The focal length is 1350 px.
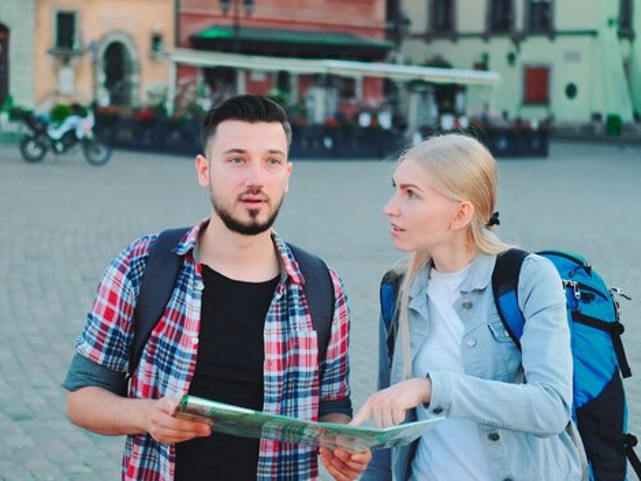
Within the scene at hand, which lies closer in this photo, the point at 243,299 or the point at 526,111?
the point at 243,299

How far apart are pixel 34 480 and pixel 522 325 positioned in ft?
10.5

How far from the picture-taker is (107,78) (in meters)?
43.6

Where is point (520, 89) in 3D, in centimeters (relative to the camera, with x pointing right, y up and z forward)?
(738, 559, 5032)

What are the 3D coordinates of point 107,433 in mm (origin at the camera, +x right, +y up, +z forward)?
(-457, -415, 2895)

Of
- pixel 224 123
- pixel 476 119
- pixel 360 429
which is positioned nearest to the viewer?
pixel 360 429

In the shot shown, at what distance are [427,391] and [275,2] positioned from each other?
45307mm

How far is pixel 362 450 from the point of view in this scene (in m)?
2.59

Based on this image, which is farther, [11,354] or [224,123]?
[11,354]

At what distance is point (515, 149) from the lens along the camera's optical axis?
35081mm

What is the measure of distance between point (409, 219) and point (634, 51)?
49.1m

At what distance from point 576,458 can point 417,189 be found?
25.8 inches

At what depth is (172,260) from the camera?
2820 millimetres

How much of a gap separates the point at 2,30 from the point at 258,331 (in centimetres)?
3968

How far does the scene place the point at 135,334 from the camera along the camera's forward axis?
9.33 ft

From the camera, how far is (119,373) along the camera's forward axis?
9.54 feet

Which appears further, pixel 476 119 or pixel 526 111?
pixel 526 111

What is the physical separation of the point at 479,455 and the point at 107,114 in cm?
3209

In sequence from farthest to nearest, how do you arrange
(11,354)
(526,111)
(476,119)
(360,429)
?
1. (526,111)
2. (476,119)
3. (11,354)
4. (360,429)

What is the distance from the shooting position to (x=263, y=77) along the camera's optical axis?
45751 mm

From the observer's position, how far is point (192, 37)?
147 feet

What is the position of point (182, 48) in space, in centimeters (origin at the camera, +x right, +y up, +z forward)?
(-457, 636, 4476)

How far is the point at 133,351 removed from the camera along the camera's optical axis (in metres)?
2.86
